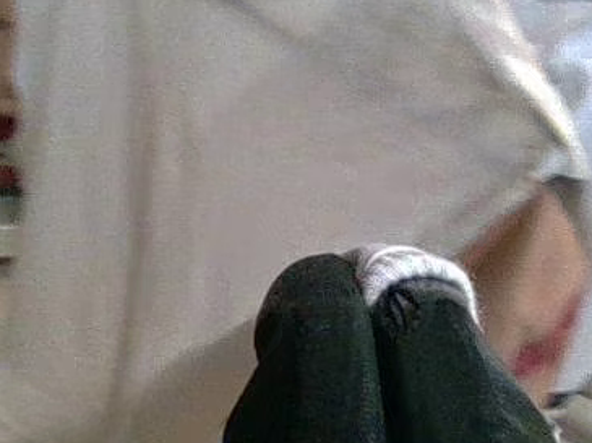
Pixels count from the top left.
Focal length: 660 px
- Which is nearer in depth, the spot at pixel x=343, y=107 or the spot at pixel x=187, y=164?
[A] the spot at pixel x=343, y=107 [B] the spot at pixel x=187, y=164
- [A]
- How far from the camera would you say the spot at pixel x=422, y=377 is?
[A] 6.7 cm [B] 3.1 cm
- [A]
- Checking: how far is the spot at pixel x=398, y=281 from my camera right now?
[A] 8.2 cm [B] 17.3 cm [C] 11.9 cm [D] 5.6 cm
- [A]
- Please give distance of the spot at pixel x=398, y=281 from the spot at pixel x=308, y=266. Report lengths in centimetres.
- 1.2 cm
